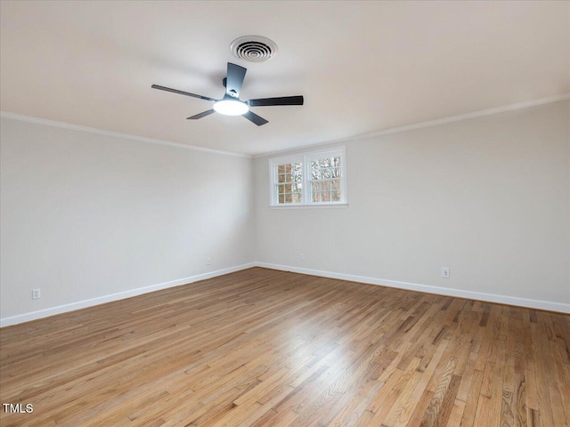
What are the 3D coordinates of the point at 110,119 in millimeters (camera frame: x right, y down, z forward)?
(-2303, -1243, 3641)

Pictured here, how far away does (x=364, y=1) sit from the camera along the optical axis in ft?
5.40

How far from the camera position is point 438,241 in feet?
13.3

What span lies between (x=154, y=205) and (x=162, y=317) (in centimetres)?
200

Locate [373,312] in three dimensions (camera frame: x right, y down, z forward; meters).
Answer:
(1.11, 1.24, 3.44)

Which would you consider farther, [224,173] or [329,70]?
[224,173]

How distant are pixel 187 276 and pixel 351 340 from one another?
345 cm

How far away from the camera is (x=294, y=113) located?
3.54 m

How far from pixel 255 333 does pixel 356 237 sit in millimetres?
2631

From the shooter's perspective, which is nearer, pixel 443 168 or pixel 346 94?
pixel 346 94

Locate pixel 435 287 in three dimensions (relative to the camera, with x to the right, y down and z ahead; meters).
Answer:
(2.24, 1.10, 4.09)

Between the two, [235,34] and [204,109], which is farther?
[204,109]

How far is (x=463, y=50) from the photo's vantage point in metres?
2.17

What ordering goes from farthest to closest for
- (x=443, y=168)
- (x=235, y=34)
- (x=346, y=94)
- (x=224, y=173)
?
(x=224, y=173)
(x=443, y=168)
(x=346, y=94)
(x=235, y=34)

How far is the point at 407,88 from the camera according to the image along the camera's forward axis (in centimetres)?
286

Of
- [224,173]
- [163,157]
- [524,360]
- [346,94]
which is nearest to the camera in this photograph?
[524,360]

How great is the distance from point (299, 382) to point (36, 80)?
11.5ft

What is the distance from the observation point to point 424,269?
13.8ft

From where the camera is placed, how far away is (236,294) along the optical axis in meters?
4.34

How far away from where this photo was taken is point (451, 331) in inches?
113

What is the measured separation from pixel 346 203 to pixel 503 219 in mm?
2254

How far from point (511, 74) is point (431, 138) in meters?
1.50

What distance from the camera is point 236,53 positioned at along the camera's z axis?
7.09 feet
